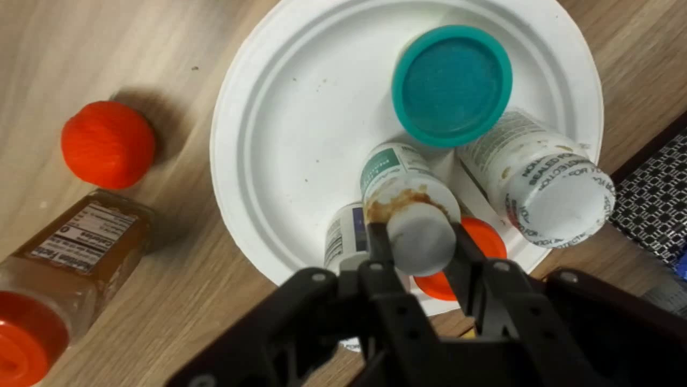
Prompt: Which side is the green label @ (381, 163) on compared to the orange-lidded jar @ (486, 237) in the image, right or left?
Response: Left

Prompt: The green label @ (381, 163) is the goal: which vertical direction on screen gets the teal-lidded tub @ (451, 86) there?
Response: Down

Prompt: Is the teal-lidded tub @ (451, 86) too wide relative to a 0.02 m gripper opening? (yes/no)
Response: Yes

